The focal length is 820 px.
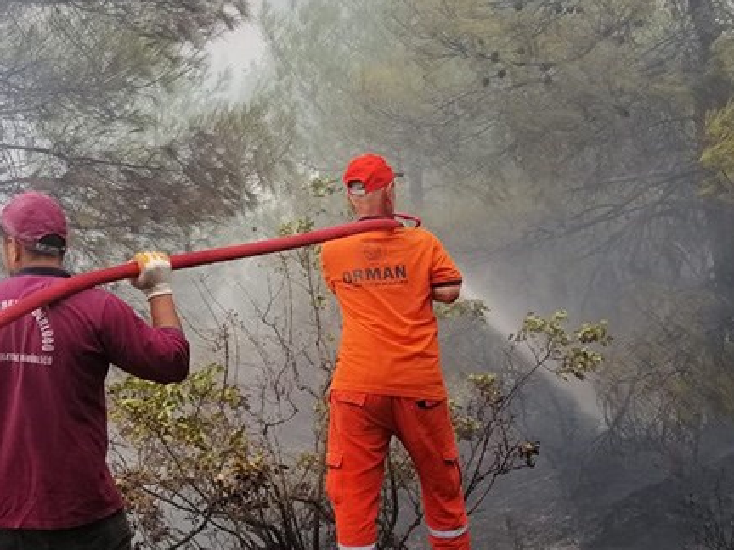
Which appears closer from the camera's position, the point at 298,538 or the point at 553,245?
the point at 298,538

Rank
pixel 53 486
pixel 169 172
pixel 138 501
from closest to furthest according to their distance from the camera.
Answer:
pixel 53 486, pixel 138 501, pixel 169 172

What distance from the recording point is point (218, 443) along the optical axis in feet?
14.4

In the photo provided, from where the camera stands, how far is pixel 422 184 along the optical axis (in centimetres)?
1442

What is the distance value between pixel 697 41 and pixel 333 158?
695cm

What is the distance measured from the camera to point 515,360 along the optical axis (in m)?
11.7

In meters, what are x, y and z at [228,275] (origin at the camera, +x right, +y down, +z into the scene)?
(-3.06, 0.03, 18.30)

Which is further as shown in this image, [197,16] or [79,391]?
[197,16]

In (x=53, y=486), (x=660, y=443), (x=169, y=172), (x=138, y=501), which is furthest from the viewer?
(x=660, y=443)

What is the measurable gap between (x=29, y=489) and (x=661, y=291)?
8306mm

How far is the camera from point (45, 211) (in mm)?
2682

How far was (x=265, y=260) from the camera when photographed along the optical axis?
40.1 ft

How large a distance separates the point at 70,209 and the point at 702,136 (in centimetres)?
651

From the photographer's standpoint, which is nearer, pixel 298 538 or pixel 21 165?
pixel 298 538

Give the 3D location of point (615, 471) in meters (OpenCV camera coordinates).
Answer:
(3.49, 2.75, 11.25)

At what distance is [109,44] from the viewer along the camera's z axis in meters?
8.80

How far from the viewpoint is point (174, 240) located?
8.71 metres

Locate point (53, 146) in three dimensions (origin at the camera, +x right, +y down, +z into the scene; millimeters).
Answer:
(-3172, -1294, 8481)

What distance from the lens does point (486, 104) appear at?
978 centimetres

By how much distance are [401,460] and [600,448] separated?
6.59 m

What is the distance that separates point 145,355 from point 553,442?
1120cm

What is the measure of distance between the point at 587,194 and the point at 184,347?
28.3 feet

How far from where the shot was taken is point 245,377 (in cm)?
1563
